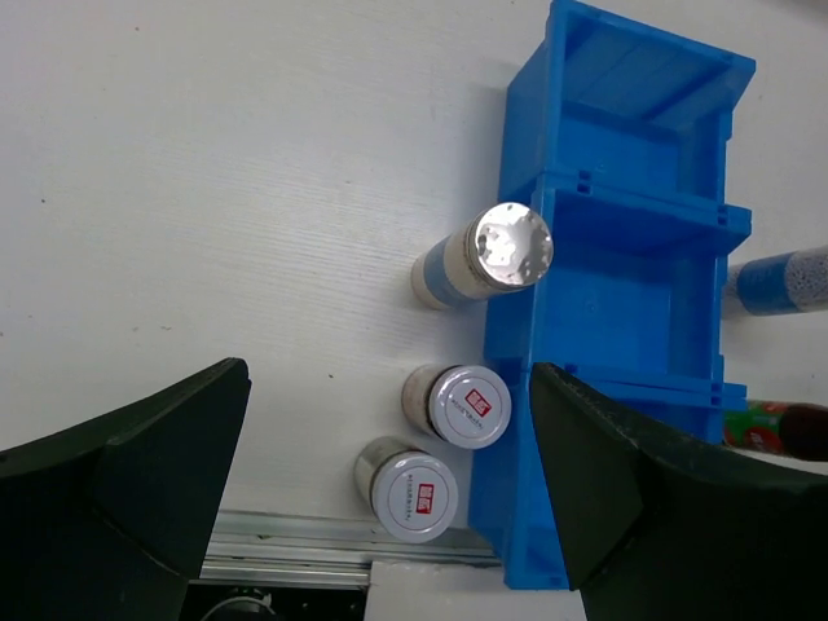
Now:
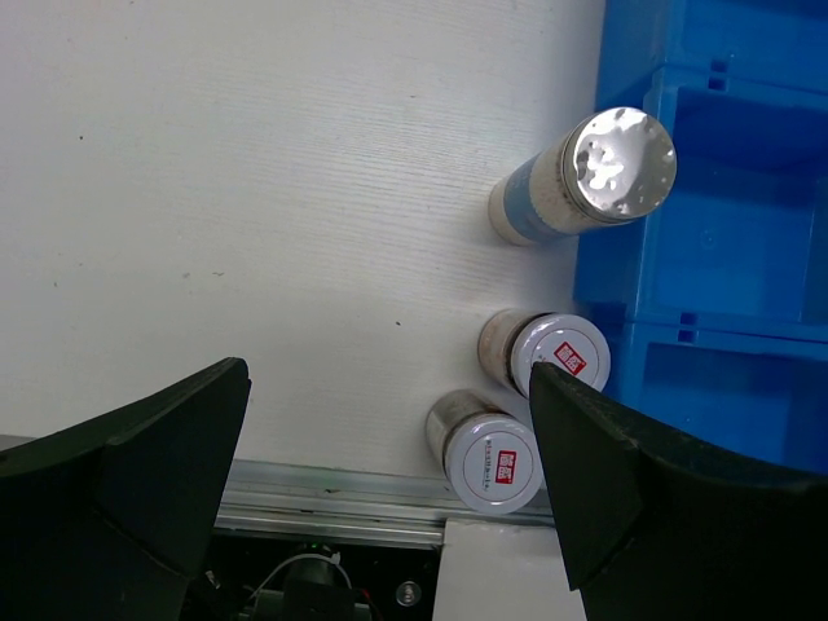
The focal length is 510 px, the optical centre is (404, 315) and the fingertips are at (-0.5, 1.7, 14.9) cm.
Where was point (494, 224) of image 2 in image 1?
[416, 291]
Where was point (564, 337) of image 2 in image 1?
[473, 384]
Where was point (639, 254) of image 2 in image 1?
[531, 316]
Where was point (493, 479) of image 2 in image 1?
[414, 509]
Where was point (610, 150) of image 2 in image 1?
[503, 234]
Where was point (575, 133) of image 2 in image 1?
[476, 220]
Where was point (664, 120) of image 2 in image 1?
[545, 214]
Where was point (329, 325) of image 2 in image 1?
[268, 377]
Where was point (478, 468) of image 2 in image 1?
[400, 501]
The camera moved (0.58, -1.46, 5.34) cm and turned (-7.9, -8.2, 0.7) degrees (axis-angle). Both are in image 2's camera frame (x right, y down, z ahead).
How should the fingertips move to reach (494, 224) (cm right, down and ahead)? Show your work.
Match in image 1: (416, 291)
Lens distortion: small
Without the rotation = (416, 291) rotated by (7.9, 8.2, -0.7) degrees = (490, 218)
Shift in y = 218 - 224 = -6 px, too small to triangulate
Depth ≈ 39.2 cm
Right of the camera = (x - centre x) * depth / focal length = (494 - 404) * 39.2 / 510 = 6.9 cm
Down from the camera = (y - centre y) * depth / focal length = (224 - 315) * 39.2 / 510 = -7.0 cm
From the fingertips = (right, down, depth) - fingertips = (6.9, -7.0, 39.2) - (-0.5, 1.7, 14.9) = (7.4, -8.7, 24.3) cm
Between the fingers? no
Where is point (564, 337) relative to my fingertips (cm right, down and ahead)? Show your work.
Match in image 1: (473, 384)
Lens distortion: small
Without the rotation = (473, 384) rotated by (7.9, 8.2, -0.7) degrees = (549, 313)
Shift in y = 313 - 337 = -24 px
Pixels from centre = 313 - 315 = -2 px
Depth = (focal length * move down - pixels from centre * move ahead) / shift = (510 * (-1.46) - (-2) * 5.34) / (-24) = (-744.6 - (-10.68)) / (-24) = -733.92 / (-24) = 30.6 cm
Right of the camera = (x - centre x) * depth / focal length = (564 - 404) * 30.6 / 510 = 9.6 cm
Down from the camera = (y - centre y) * depth / focal length = (337 - 315) * 30.6 / 510 = 1.3 cm
From the fingertips = (right, down, depth) - fingertips = (9.6, 1.3, 30.6) - (-0.5, 1.7, 14.9) = (10.1, -0.4, 15.7) cm
Between the fingers? no
